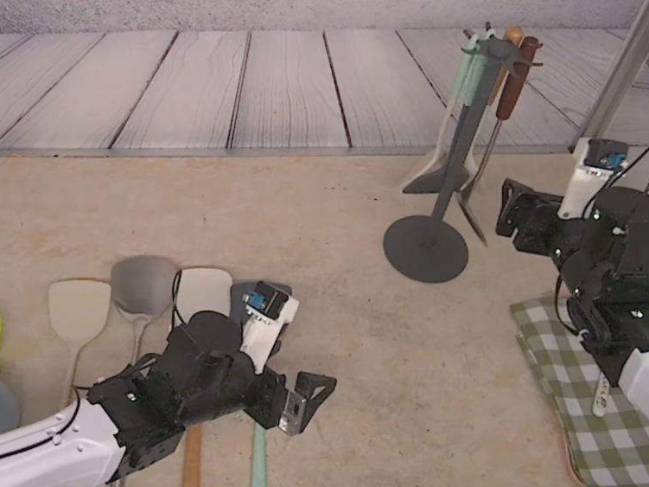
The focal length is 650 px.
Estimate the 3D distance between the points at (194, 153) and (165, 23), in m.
0.273
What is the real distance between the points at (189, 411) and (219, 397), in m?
0.040
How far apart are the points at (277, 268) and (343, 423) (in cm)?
27.1
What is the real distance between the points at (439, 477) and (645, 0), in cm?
79.7
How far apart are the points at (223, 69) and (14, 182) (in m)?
0.440
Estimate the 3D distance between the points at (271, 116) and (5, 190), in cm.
50.6
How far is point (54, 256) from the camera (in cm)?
108.9
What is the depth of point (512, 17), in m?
1.066
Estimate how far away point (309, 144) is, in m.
1.268
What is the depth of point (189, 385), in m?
0.619
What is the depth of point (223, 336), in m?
0.628
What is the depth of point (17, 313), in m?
1.013
